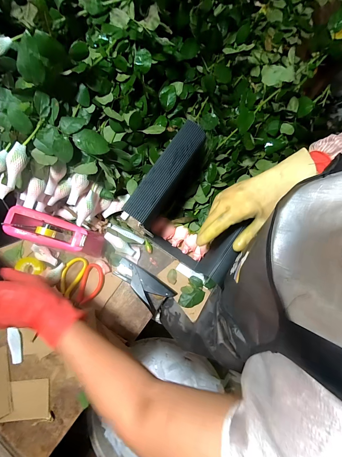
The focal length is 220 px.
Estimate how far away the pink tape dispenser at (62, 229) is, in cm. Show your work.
Endpoints: (5, 217), (104, 249)
Actual span ≈ 24.5 cm
Span in pixels = √((104 − 5)² + (249 − 217)²) = 104 px
Depth = focal length × actual span ÷ span in pixels = 220 × 24.5 ÷ 104 = 51.8 cm
